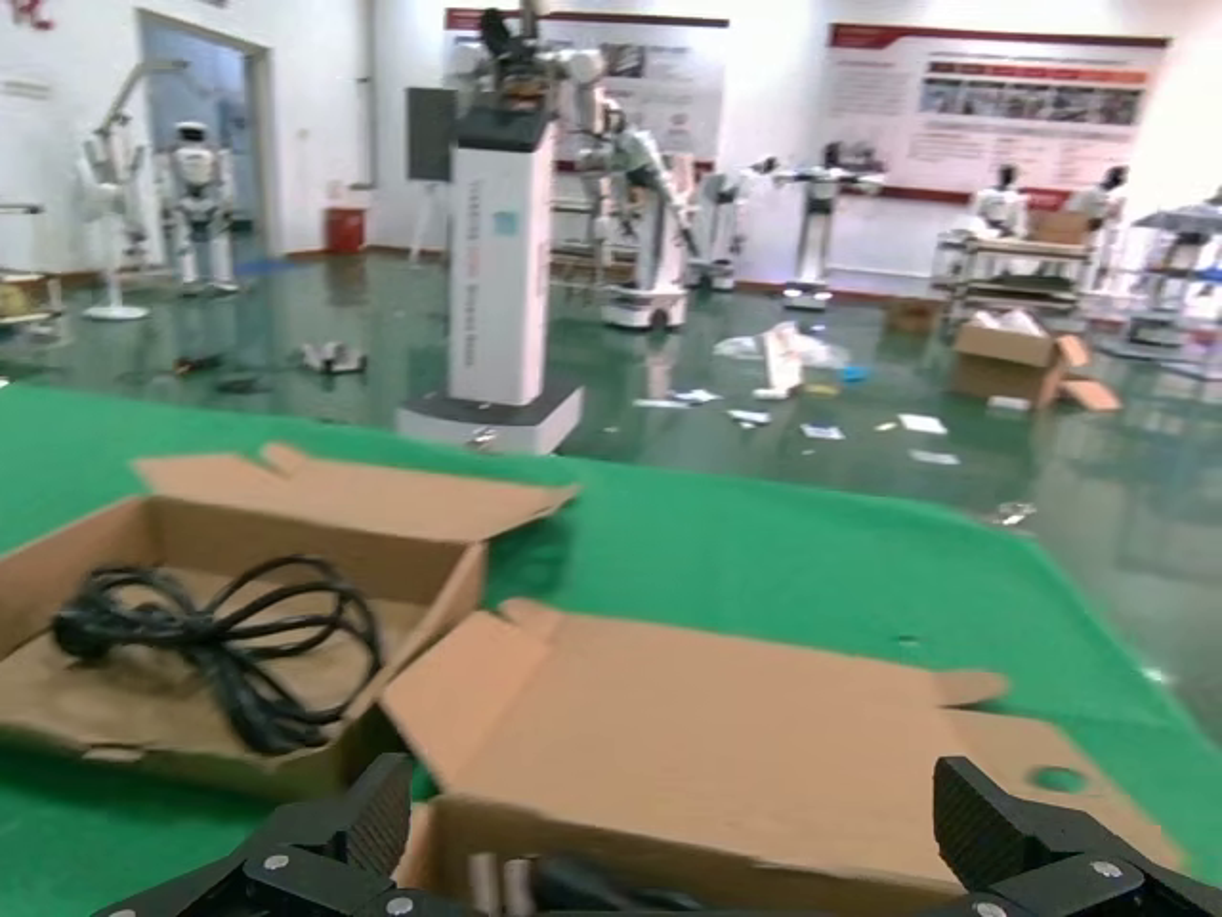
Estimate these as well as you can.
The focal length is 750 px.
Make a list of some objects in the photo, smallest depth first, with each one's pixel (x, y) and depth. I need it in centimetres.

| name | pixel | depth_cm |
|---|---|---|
| open cardboard box | [720, 770] | 32.9 |
| coiled black cable | [113, 606] | 40.4 |
| open cardboard box | [413, 543] | 49.4 |
| white mobile robot | [497, 392] | 265.4 |
| open cardboard box | [1043, 369] | 440.7 |
| white humanoid robot | [109, 167] | 501.7 |
| white plastic bag | [812, 352] | 515.5 |
| white humanoid robot | [653, 191] | 531.0 |
| white humanoid robot | [195, 176] | 542.1 |
| white humanoid robot | [1104, 203] | 544.2 |
| white humanoid robot | [1001, 209] | 569.9 |
| red white wall poster | [938, 111] | 601.8 |
| white humanoid robot | [823, 184] | 620.9 |
| red white wall poster | [667, 73] | 623.0 |
| white humanoid robot | [726, 195] | 633.3 |
| red box | [344, 228] | 698.7 |

